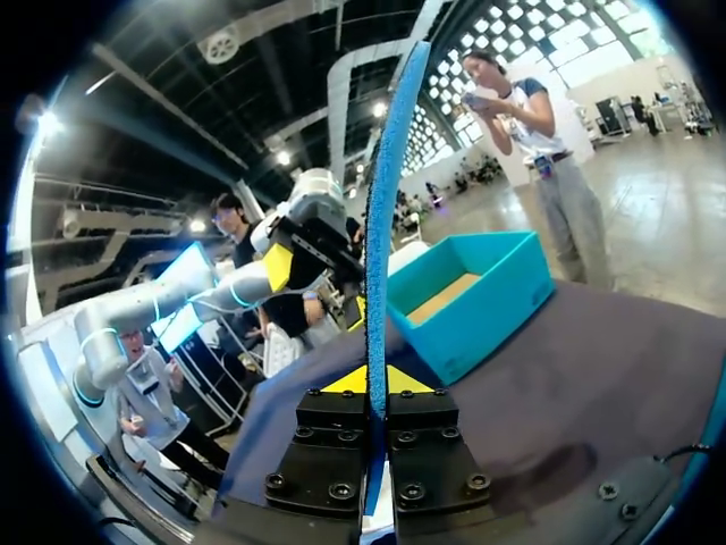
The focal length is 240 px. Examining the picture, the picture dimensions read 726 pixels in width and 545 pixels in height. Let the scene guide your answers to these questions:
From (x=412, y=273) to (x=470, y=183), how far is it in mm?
7291

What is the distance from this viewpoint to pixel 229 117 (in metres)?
3.656

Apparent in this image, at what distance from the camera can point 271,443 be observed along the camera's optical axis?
0.460 meters

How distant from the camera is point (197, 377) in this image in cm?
204.4

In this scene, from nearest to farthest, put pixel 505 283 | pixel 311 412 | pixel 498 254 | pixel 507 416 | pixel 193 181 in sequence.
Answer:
1. pixel 311 412
2. pixel 507 416
3. pixel 505 283
4. pixel 498 254
5. pixel 193 181

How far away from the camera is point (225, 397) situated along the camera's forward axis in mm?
2294

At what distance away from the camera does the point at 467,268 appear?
71.9cm

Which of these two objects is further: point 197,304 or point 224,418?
point 224,418

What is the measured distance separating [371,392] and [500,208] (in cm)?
507.0

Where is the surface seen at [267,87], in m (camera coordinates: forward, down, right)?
(3.530, -4.177, -2.445)

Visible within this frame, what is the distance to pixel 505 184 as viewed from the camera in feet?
19.256

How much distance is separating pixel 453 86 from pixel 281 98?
4.590m

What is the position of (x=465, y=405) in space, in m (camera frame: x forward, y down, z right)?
(0.318, 0.197, 0.135)

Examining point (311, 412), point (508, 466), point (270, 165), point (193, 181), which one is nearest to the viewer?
point (311, 412)

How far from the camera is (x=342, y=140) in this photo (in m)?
6.547

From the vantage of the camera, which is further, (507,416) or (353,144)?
(353,144)

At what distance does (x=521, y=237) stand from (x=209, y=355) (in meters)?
3.454

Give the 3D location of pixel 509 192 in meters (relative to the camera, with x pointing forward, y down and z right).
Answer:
(4.917, -2.110, 3.183)

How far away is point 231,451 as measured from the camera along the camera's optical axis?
48.4 centimetres

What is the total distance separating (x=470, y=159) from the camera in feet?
21.128

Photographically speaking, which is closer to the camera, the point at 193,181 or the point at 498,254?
the point at 498,254

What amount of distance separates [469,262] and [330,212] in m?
0.500

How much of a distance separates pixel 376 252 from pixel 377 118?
8081 millimetres
